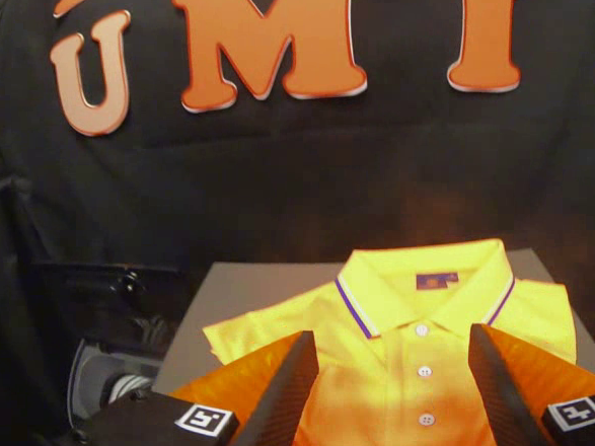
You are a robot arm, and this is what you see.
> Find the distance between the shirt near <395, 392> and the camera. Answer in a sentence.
The distance between the lens and the shirt near <395, 392> is 18.8 cm.
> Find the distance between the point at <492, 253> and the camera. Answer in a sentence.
The distance between the lens and the point at <492, 253> is 28.7 cm.
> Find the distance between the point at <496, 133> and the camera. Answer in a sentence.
The distance between the lens and the point at <496, 133> is 55.6 cm.
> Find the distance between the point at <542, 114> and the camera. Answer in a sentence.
The distance between the lens and the point at <542, 114> is 50.5 cm.
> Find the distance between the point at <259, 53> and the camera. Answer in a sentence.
The distance between the lens and the point at <259, 53> is 54.8 cm.
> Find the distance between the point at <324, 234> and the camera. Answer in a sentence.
The distance between the lens and the point at <324, 234> is 77.3 cm.
